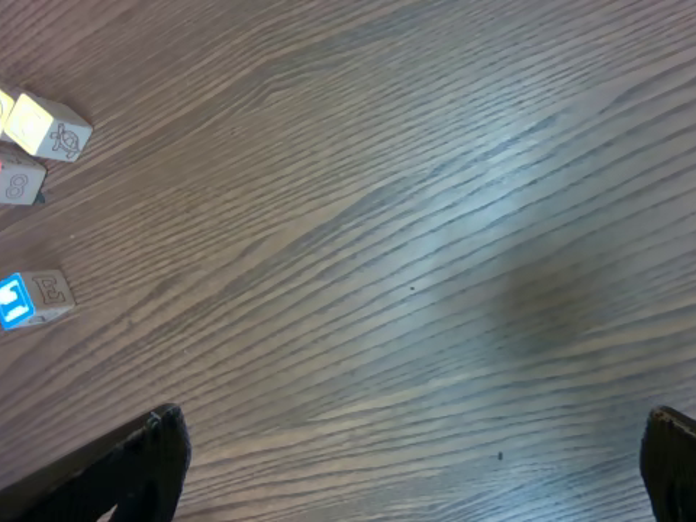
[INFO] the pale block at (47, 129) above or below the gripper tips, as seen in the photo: above
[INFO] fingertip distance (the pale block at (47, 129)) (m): 0.331
